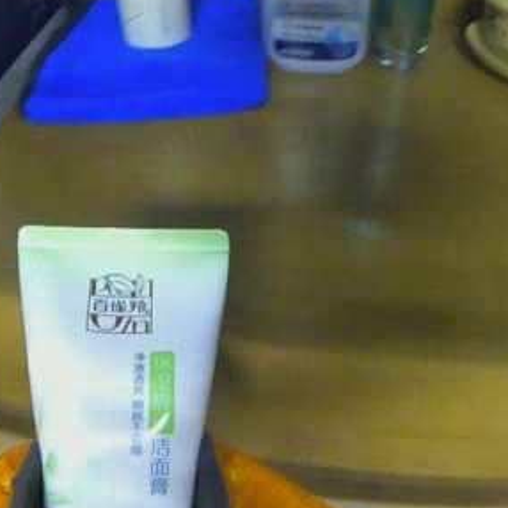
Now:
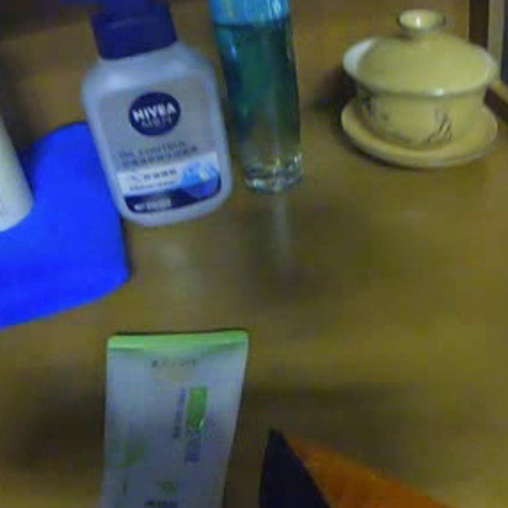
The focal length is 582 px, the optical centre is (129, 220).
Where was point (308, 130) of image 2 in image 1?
[436, 31]
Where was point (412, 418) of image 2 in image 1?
[464, 259]
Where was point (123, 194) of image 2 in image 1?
[274, 37]
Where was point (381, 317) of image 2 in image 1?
[458, 181]
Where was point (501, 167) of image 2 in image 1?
out of view
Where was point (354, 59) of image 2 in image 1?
out of view
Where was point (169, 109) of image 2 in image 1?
out of view
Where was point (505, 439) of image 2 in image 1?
out of view
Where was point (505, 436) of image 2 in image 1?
out of view
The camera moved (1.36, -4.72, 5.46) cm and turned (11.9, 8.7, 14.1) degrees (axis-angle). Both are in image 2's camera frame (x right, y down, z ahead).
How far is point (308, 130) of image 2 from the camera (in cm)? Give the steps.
Same point in image 1: (436, 31)
Lens distortion: too large to triangulate
Depth ≈ 34.9 cm
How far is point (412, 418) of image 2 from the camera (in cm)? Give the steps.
Same point in image 1: (464, 259)
Lens distortion: too large to triangulate
Depth ≈ 18.1 cm
